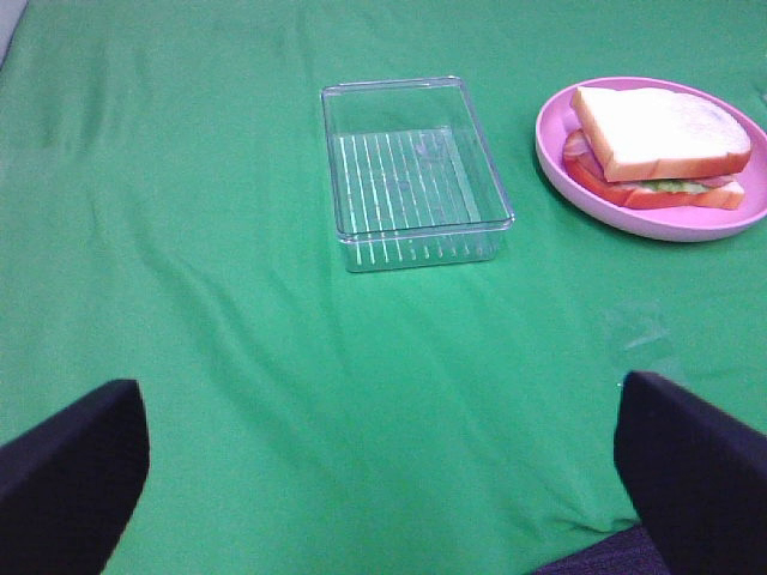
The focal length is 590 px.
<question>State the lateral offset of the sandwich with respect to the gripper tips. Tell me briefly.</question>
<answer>About 8.8 inches right, I think.</answer>
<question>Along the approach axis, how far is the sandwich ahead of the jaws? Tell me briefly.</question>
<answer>Estimated 14.9 inches.</answer>
